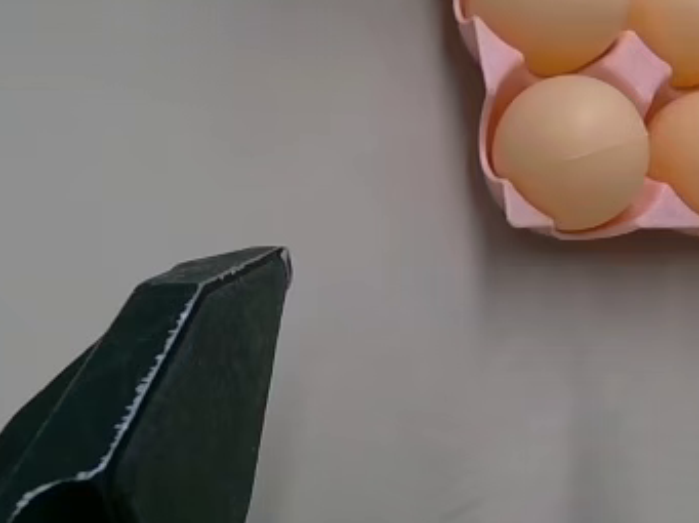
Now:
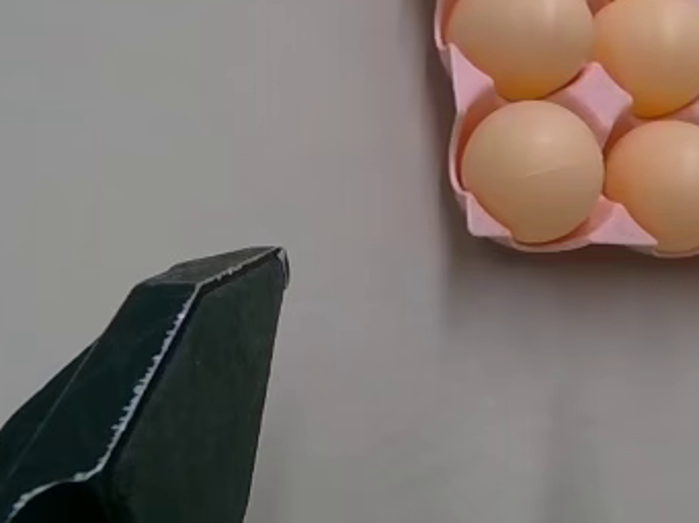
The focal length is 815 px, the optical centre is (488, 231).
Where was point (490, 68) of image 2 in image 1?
[519, 42]
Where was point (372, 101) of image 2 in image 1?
[388, 83]
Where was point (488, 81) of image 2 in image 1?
[518, 55]
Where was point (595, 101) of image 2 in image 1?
[633, 72]
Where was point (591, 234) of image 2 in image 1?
[637, 219]
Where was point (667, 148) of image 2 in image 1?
out of view
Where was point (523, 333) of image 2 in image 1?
[567, 327]
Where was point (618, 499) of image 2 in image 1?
[680, 503]
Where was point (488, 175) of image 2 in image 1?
[525, 159]
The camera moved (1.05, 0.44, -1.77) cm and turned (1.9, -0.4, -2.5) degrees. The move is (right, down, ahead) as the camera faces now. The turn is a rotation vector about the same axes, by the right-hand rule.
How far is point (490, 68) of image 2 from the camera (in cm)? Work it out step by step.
In image 1: (519, 42)
Lens distortion: small
Corrected for the turn = (519, 42) rotated by (-1.9, 0.4, 2.5) degrees = (532, 72)
Shift in x = 532 − 490 = 42 px
Pixels from centre = 532 − 488 = 44 px
Depth = (focal length × move right − pixels from centre × move ahead) ÷ shift = (815 × 1.05 − 44 × (-1.77)) ÷ 42 = (855.75 − (-77.88)) ÷ 42 = 933.63 ÷ 42 = 22.2 cm
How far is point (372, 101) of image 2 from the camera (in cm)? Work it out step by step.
In image 1: (388, 83)
Lens distortion: small
Corrected for the turn = (388, 83) rotated by (-1.9, 0.4, 2.5) degrees = (400, 107)
Shift in x = 400 − 372 = 28 px
Pixels from centre = 400 − 488 = -88 px
Depth = (focal length × move right − pixels from centre × move ahead) ÷ shift = (815 × 1.05 − (-88) × (-1.77)) ÷ 28 = (855.75 − 155.76) ÷ 28 = 699.99 ÷ 28 = 25.0 cm
